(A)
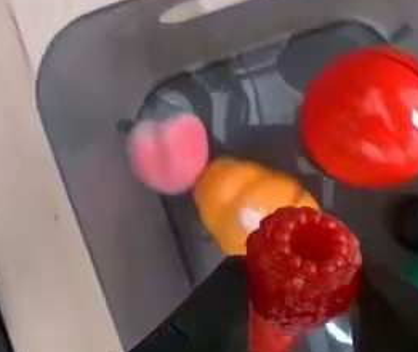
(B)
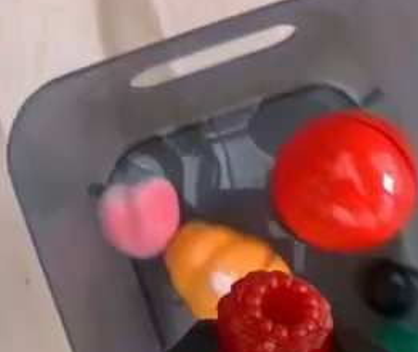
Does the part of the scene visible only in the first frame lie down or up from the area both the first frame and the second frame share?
down
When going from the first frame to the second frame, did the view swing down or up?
up
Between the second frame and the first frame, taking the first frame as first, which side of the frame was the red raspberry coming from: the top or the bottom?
the top
